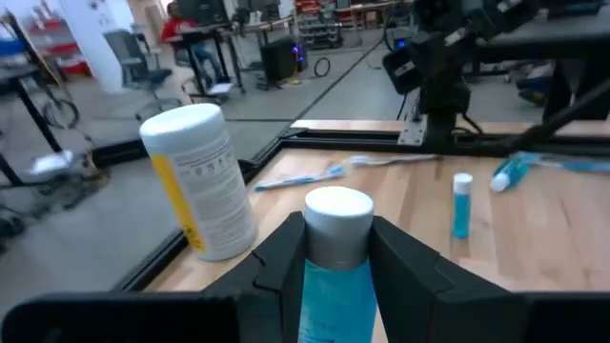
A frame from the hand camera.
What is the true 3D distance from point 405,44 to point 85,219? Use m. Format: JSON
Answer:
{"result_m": 2.71}
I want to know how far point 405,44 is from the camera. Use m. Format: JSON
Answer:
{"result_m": 0.42}
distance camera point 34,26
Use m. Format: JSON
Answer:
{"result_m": 4.84}
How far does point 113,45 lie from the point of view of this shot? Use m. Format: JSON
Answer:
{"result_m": 3.97}
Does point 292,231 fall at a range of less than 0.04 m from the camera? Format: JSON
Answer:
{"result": false}
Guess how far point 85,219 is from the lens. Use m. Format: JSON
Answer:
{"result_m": 2.34}
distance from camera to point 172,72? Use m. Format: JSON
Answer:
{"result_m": 4.29}
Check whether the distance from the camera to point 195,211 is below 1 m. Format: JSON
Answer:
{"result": true}
